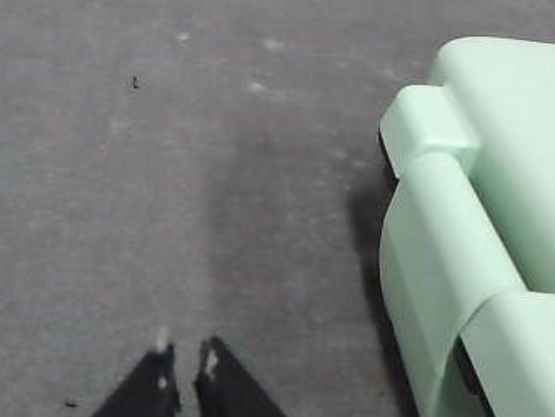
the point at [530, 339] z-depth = 200 millimeters
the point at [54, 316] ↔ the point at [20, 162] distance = 108 millimeters
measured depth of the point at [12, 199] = 334 millimeters
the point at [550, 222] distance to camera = 235 millimeters
